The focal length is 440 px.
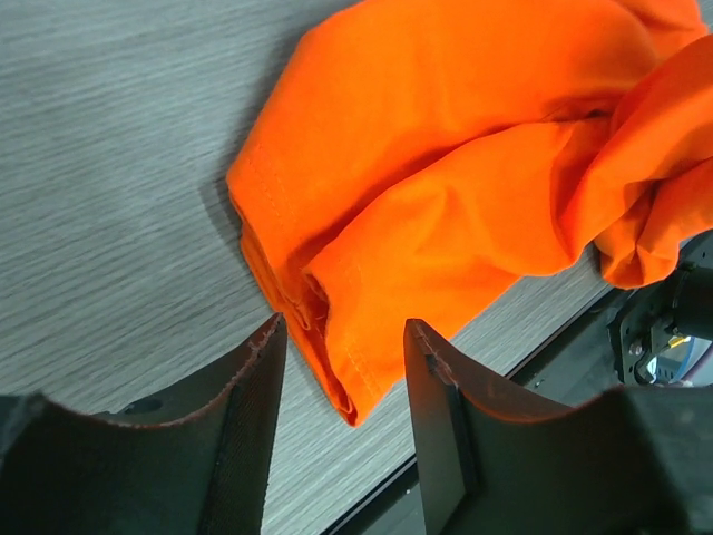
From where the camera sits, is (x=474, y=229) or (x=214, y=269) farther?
(x=474, y=229)

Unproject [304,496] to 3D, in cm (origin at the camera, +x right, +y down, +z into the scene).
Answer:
(-2.6, 11.2, 21.4)

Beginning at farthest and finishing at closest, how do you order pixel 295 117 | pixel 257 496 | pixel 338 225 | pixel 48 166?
pixel 338 225 → pixel 295 117 → pixel 48 166 → pixel 257 496

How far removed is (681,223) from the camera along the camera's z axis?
10.57 inches

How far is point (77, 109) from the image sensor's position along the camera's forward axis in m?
0.138

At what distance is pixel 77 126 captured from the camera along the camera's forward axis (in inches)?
5.47

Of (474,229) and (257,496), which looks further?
(474,229)

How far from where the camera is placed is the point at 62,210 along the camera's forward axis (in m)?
0.141

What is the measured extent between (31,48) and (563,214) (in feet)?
0.847

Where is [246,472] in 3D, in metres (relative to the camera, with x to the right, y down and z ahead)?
(-0.022, 0.040, 0.086)

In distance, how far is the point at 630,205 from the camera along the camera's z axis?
0.897 ft

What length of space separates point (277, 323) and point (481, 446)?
0.084 m

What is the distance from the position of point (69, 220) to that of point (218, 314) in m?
0.062

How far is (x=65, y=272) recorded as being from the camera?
14.4 centimetres

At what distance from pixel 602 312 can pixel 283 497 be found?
274mm

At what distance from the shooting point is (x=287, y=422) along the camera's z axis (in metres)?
0.202

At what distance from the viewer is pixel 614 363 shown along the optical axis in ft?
1.199
